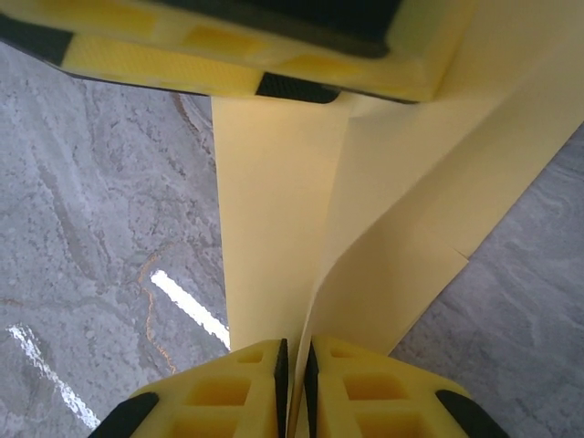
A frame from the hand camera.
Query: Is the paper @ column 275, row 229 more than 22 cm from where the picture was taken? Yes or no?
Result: no
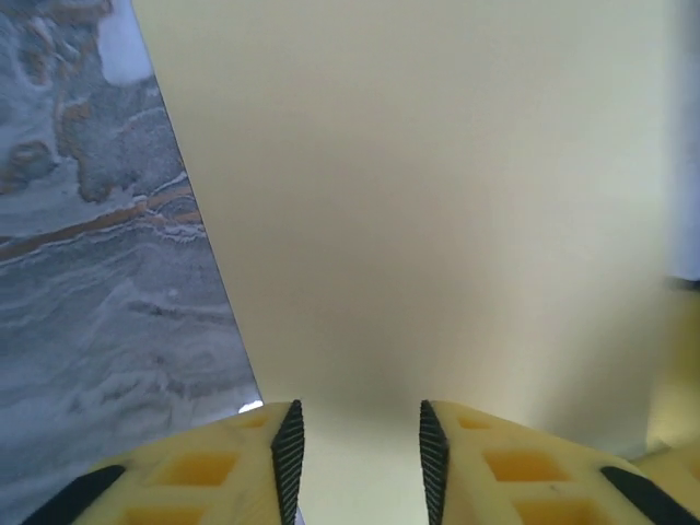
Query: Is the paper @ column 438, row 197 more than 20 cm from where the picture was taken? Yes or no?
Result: no
